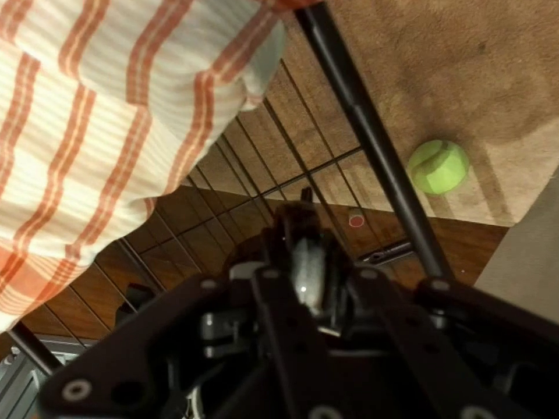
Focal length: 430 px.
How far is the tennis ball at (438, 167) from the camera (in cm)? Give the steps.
Real size ≈ 6.2 cm
Edge pixels: (426, 142), (450, 190)
Size in pixels = √((450 - 426)² + (190 - 142)²) = 54 px
Distance from the camera = focal length · real size / size in pixels = 430 · 6.2 / 54 = 49.4 cm
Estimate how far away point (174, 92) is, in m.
0.166
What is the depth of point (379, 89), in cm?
49.4
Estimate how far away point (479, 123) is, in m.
0.499
